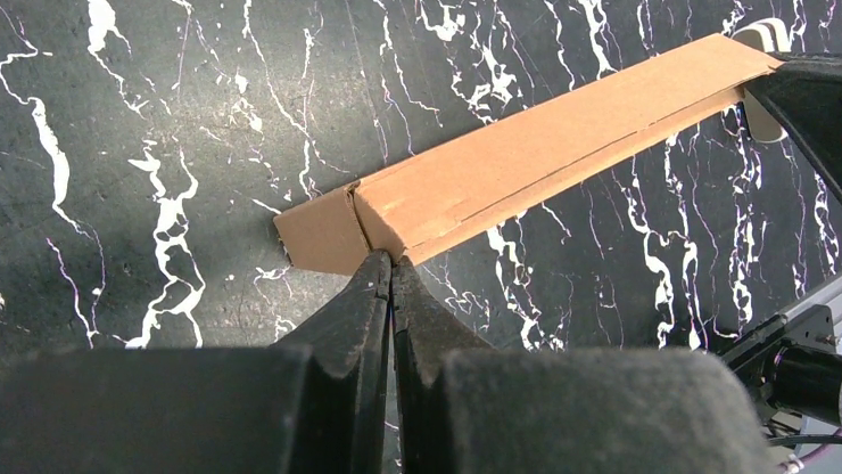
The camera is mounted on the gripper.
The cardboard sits 16.4 cm from the camera.
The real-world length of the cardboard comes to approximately 23.9 cm.
